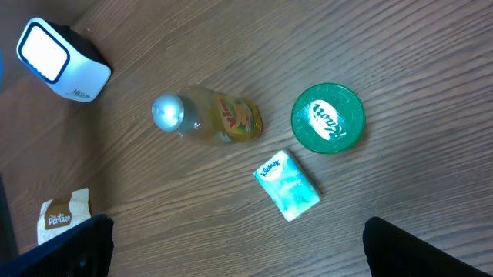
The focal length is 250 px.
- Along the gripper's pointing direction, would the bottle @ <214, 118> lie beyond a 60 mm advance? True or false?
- True.
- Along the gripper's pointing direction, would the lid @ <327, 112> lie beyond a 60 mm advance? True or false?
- True.
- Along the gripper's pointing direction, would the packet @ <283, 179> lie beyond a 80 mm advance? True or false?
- True.
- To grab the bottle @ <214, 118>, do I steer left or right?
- Left.
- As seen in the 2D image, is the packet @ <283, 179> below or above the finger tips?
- Above.
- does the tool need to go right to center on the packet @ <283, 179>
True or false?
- True.
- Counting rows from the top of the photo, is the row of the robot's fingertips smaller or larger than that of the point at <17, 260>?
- Smaller.
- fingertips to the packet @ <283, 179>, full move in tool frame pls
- Right: 45 mm, then down: 98 mm, then forward: 179 mm.
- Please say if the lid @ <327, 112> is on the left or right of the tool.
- Right.
